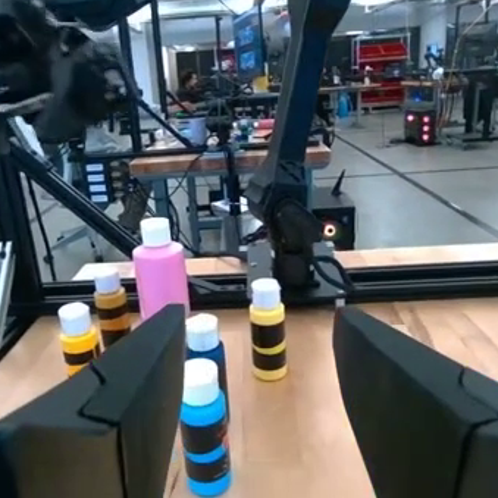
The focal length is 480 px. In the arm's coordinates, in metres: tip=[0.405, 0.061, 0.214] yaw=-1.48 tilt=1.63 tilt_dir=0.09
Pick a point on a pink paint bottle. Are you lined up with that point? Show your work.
Pink paint bottle: pixel (160, 282)
Spot straight below the gripper: below the image
Gap right in the image ~ -0.077 m
Gap up in the image ~ 0.320 m
Image right, in the arm's axes = (cos(yaw), sin(yaw)) = (cos(-1.48), sin(-1.48)) = (0.091, -0.996)
Image up, in the arm's axes = (-sin(yaw), cos(yaw)) = (0.996, 0.091)
Move = gap right * image right + gap up * image up = -0.077 * (0.091, -0.996) + 0.320 * (0.996, 0.091) = (0.312, 0.106) m
Target = tip + move = (0.405, 0.061) + (0.312, 0.106) = (0.717, 0.167) m
Distance to move = sqrt(0.312**2 + 0.106**2) = 0.330 m
Lined up (within 0.02 m)? 0.330 >= 0.02, so no
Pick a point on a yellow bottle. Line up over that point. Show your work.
Yellow bottle: pixel (80, 334)
Spot straight below the gripper: below the image
Gap right in the image ~ -0.151 m
Gap up in the image ~ 0.289 m
Image right, in the arm's axes = (cos(yaw), sin(yaw)) = (cos(-1.48), sin(-1.48)) = (0.091, -0.996)
Image up, in the arm's axes = (-sin(yaw), cos(yaw)) = (0.996, 0.091)
Move = gap right * image right + gap up * image up = -0.151 * (0.091, -0.996) + 0.289 * (0.996, 0.091) = (0.274, 0.177) m
Target = tip + move = (0.405, 0.061) + (0.274, 0.177) = (0.679, 0.238) m
Distance to move = sqrt(0.274**2 + 0.177**2) = 0.326 m
Already lined up (within 0.02 m)? 0.326 >= 0.02, so no
